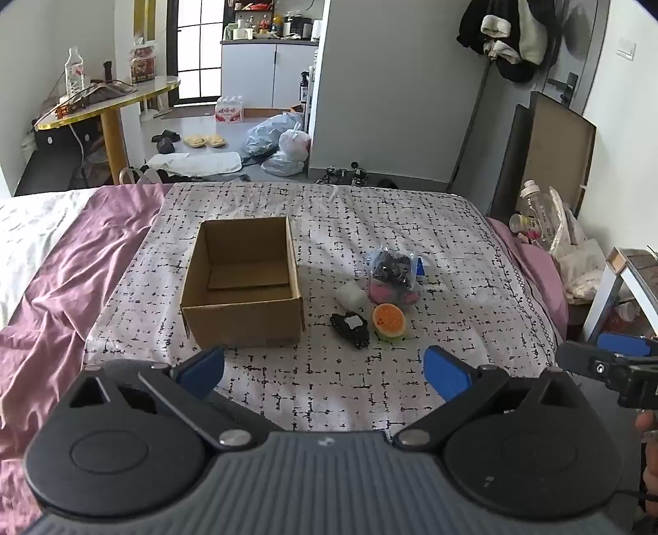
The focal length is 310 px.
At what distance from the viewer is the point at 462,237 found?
67.3 centimetres

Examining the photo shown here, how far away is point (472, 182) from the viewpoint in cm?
156.3

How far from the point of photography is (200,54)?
2.34 meters

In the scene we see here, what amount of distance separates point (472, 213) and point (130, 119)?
6.050ft

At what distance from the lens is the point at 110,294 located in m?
0.46

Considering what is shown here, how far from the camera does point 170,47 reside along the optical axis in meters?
2.17

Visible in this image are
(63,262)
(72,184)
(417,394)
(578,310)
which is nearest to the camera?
(417,394)

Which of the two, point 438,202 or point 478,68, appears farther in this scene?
point 478,68

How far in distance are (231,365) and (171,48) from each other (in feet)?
10.98

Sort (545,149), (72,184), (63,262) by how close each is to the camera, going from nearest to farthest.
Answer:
1. (63,262)
2. (545,149)
3. (72,184)

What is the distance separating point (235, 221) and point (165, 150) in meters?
1.85

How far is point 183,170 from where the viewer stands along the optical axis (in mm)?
1638

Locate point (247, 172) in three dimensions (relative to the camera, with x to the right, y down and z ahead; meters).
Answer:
(-0.453, -0.602, 1.687)

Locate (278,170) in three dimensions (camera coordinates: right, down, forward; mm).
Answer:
(-267, -601, 1675)

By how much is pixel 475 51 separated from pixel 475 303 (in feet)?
4.81

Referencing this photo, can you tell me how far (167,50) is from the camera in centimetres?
218.0

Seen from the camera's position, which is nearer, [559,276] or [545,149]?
[559,276]

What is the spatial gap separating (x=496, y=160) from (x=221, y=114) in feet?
7.06

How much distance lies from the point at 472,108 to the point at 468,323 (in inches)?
60.43

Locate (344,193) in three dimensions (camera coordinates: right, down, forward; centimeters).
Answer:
(4.9, -20.9, 76.1)

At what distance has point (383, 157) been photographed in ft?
5.49

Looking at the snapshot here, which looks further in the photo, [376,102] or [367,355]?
[376,102]

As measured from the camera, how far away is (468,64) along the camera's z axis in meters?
1.24
